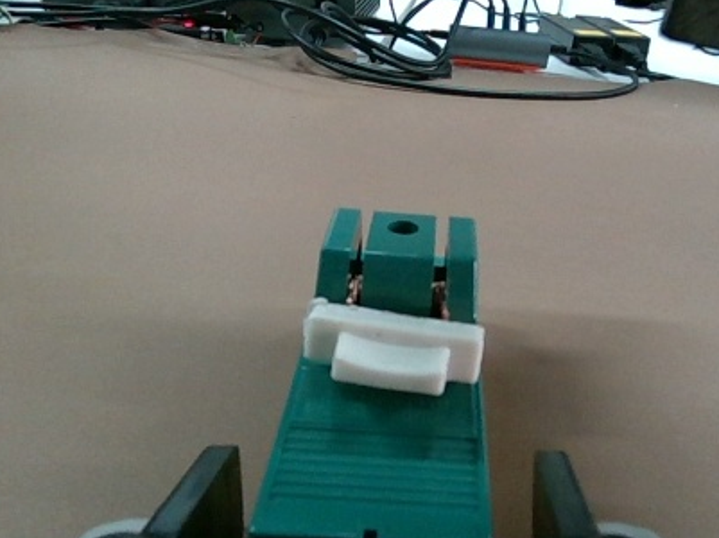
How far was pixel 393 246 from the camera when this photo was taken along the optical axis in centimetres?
17.9

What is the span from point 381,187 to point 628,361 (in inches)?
6.28

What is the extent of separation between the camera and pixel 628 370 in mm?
212

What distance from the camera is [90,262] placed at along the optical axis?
0.265 meters

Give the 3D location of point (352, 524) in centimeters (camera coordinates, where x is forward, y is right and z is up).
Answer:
(12.3, -0.1, -4.5)

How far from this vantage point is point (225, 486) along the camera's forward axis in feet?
0.491

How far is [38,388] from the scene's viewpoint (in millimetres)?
202

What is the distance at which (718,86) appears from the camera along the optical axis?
0.576 metres

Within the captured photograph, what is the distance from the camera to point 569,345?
0.733 feet

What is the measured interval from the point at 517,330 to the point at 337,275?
81 millimetres

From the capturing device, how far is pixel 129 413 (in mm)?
193

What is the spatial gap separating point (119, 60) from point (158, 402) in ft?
1.363

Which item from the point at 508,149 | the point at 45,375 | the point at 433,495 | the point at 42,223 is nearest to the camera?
the point at 433,495

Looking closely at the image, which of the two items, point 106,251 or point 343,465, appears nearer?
point 343,465

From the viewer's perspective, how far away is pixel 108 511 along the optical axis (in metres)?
0.164

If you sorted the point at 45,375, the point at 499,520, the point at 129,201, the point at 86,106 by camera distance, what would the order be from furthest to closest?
the point at 86,106 → the point at 129,201 → the point at 45,375 → the point at 499,520

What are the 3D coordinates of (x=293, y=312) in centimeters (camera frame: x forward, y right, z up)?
(23.8, -2.1, -1.5)

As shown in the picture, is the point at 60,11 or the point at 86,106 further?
the point at 60,11

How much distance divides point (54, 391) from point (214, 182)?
0.157 metres

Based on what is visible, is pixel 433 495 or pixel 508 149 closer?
pixel 433 495

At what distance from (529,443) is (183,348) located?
0.107 metres

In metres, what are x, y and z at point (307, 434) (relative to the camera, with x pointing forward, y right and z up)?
(0.143, -0.010, -0.033)

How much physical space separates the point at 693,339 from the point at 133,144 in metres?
0.291
